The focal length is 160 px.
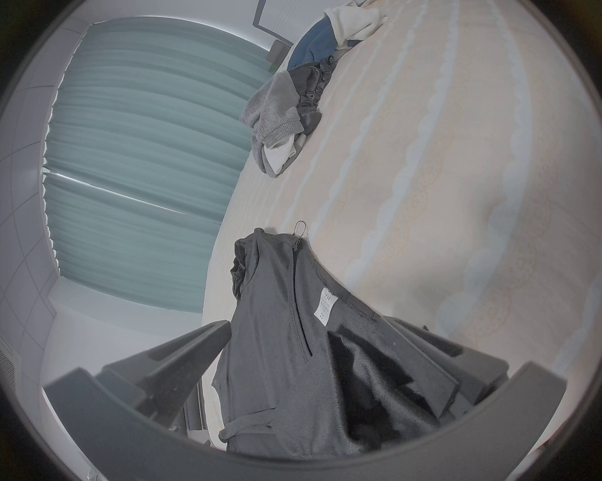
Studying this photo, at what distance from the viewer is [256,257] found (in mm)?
314

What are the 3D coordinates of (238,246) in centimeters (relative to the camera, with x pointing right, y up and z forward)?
(-14.6, -1.4, 36.7)

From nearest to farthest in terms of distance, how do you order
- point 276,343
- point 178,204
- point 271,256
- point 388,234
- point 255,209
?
point 388,234, point 276,343, point 271,256, point 255,209, point 178,204

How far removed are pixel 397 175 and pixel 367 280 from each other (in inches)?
3.61

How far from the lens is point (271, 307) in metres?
0.223

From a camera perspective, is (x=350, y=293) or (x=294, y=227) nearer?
(x=350, y=293)

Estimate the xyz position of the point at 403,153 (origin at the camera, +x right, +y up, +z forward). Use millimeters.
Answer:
(89, 76, 117)

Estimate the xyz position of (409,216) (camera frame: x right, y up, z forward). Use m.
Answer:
(0.080, 0.018, 0.105)

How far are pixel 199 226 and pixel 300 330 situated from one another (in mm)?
1709

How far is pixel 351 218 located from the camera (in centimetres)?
15.2

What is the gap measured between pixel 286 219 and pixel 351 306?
0.579 feet

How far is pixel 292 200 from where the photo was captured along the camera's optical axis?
26.5 centimetres

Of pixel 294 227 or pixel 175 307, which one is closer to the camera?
pixel 294 227

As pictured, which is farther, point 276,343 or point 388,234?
point 276,343

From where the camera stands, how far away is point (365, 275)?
0.413 ft

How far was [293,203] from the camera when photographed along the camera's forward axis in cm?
25.8

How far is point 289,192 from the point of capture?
0.282 metres

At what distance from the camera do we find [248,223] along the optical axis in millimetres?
473

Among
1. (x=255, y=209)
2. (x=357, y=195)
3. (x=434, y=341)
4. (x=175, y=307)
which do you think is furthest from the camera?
(x=175, y=307)

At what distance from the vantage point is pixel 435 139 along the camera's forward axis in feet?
0.302

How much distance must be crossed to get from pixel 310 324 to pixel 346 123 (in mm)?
258

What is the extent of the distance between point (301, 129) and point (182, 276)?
2181 millimetres

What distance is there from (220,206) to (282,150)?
1410 millimetres
